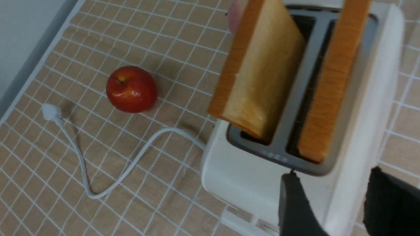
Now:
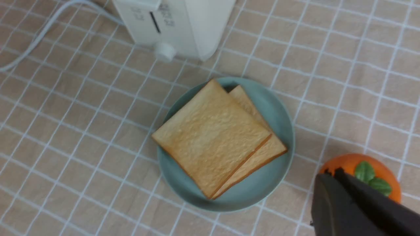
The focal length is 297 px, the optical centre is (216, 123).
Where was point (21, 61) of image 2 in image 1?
[114, 190]
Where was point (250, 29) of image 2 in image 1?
hidden
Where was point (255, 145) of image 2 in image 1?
out of view
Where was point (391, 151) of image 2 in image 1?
out of view
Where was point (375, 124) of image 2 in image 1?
out of view
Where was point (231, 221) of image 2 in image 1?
out of view
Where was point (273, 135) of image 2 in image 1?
out of view
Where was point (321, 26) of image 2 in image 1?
out of view
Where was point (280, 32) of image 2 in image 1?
out of view
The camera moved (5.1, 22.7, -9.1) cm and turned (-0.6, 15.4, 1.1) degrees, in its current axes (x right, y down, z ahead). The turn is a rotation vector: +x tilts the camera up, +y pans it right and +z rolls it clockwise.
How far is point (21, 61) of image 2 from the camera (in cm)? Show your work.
In image 1: (114, 190)
Lens distortion: small
With the camera's turn undone = (114, 190) rotated by (0.6, -15.4, -1.1) degrees = (15, 199)
Disparity in y = 199 − 61 = 138 px
Pixels from centre = 199 − 123 = 76 px
Depth = (focal length × move down − pixels from centre × move ahead) ÷ disparity = (297 × 22.7 − 76 × (-9.1)) ÷ 138 = (6741.9 − (-691.6)) ÷ 138 = 7433.5 ÷ 138 = 53.9 cm
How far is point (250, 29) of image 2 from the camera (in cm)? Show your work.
In image 1: hidden, so can't triangulate
Depth by eye ≈ 48.2 cm
